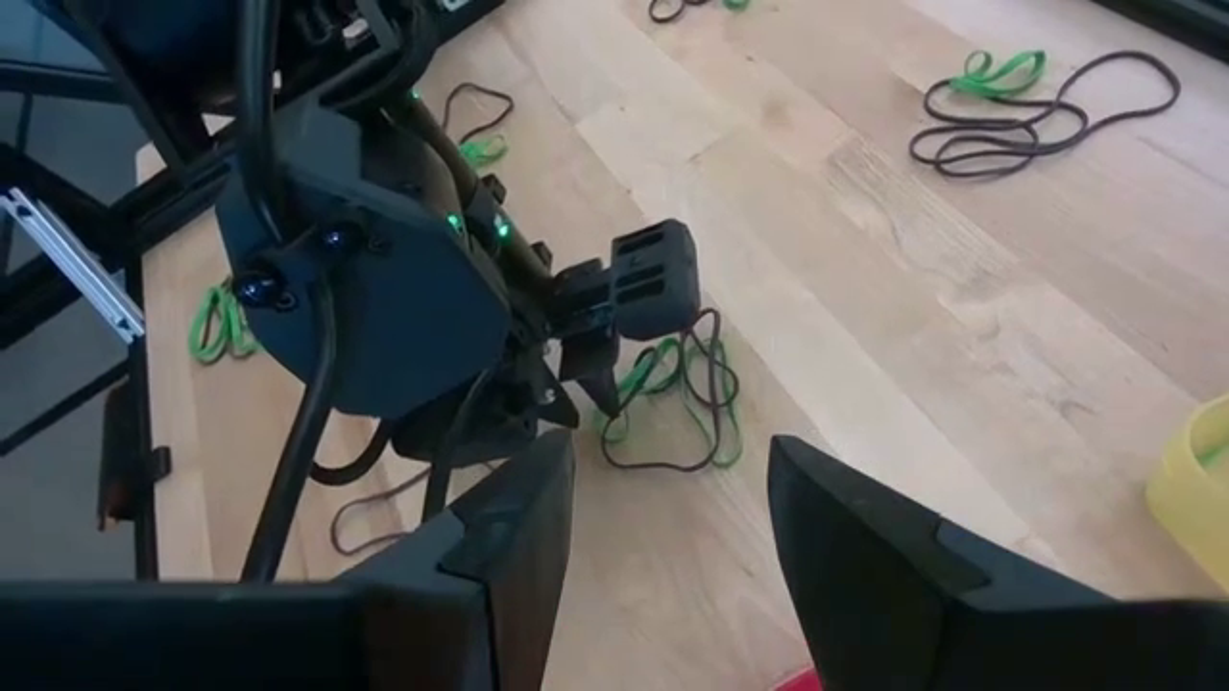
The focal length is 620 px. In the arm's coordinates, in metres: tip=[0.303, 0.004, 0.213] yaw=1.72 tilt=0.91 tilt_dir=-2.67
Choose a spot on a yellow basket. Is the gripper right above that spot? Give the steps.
Yellow basket: pixel (1187, 486)
Going straight down, the gripper lands at: (819, 594)
Offset right in the image ≈ 0.137 m
Offset up in the image ≈ 0.026 m
Image right, in the arm's axes = (cos(yaw), sin(yaw)) = (cos(1.72), sin(1.72)) = (-0.149, 0.989)
Image up, in the arm's axes = (-sin(yaw), cos(yaw)) = (-0.989, -0.149)
Move = offset right * image right + offset up * image up = 0.137 * (-0.149, 0.989) + 0.026 * (-0.989, -0.149) = (-0.046, 0.132) m
New position = tip + move = (0.303, 0.004) + (-0.046, 0.132) = (0.257, 0.136) m
Length of the move = sqrt((-0.046)^2 + 0.132^2) = 0.140 m
Lined up (within 0.02 m)? 0.140 >= 0.02, so no
